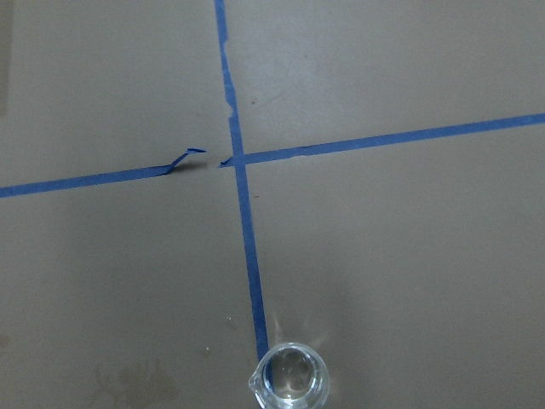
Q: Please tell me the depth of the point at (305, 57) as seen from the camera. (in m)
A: About 0.397 meters from the camera.
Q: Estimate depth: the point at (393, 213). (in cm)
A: That's 35.4 centimeters.
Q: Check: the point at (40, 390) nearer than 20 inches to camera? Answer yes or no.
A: yes
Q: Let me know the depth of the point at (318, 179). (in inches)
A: Around 14.3 inches.
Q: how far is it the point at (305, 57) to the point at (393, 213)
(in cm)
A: 17.9 centimeters
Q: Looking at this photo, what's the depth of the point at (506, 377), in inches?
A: Roughly 12.5 inches.
